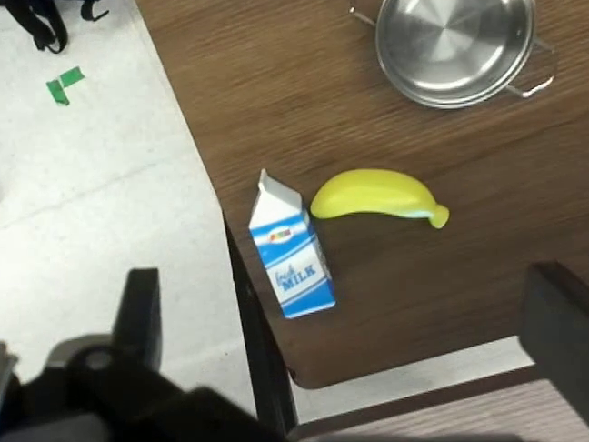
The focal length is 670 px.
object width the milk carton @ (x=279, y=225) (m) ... 0.043
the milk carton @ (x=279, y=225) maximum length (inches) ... 4.3
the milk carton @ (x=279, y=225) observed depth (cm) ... 47.5
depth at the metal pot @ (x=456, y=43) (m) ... 0.458
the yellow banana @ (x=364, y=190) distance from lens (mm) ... 477
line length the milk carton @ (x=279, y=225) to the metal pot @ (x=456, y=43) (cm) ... 17.4
